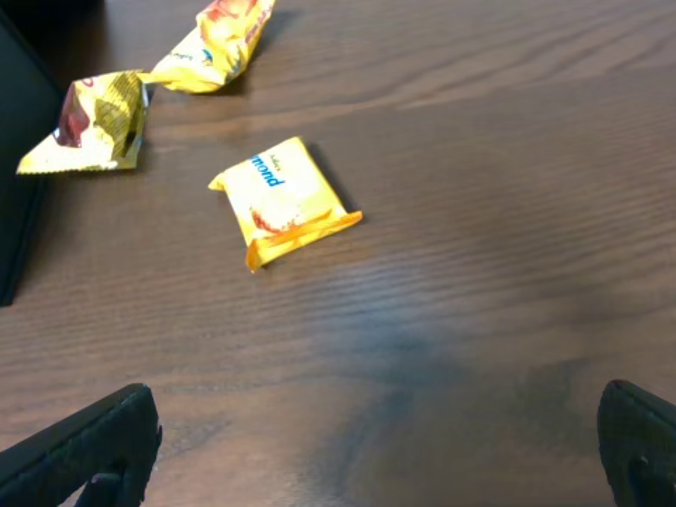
Prompt: Along the approach direction, how far must the gripper still advance to reach the yellow snack at column 207, row 61? Report lengths in centimetres. No need to be exact.
Response: 25 centimeters.

Prompt: Approach-axis distance from fingertips to the yellow Le-mond packet at column 285, row 203, please. Report lengths in centimetres. No need to be exact.
Response: 15 centimeters.

Prompt: Left or right of the gripper: the yellow snack at column 207, row 61?
Response: Left.

Prompt: Which way is the yellow Le-mond packet at column 285, row 203, left or right of the gripper jaws?
Response: Left.

